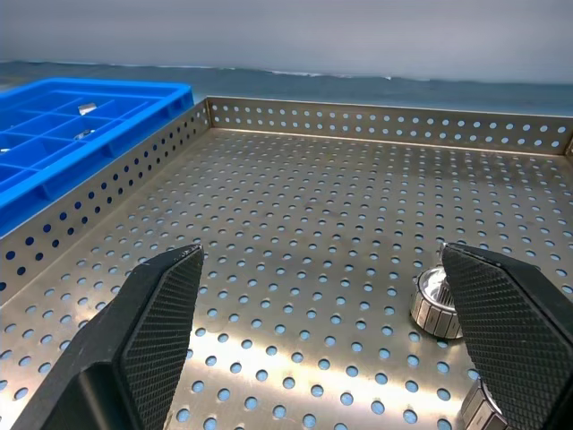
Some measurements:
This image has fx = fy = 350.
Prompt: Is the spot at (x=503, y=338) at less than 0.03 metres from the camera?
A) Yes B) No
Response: B

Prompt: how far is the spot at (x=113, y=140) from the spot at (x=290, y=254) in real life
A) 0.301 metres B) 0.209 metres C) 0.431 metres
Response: B

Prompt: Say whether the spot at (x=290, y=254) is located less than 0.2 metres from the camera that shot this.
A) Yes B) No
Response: B

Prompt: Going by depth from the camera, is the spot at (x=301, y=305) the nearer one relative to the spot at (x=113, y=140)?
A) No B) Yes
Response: B

